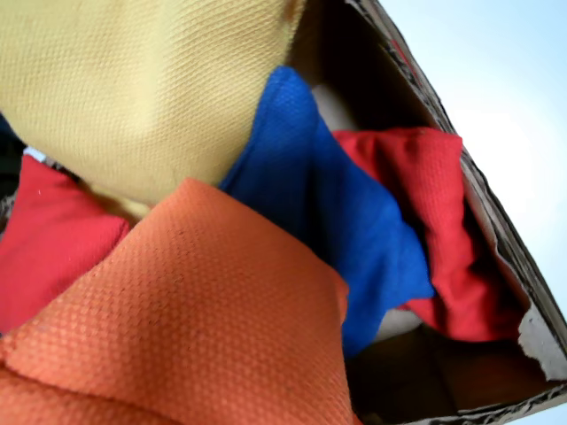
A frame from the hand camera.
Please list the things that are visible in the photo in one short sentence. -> Several fabric beanbags and a cardboard box are visible.
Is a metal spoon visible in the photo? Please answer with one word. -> No
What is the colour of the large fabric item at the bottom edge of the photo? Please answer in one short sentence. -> The large fabric item at the bottom edge is orange.
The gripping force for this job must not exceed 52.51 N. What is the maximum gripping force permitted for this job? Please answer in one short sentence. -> The maximum permitted gripping force is 52.51 N.
Estimate how far from the lens the box at x=523, y=266 is. In cm, please. Digits only. -> 8.2
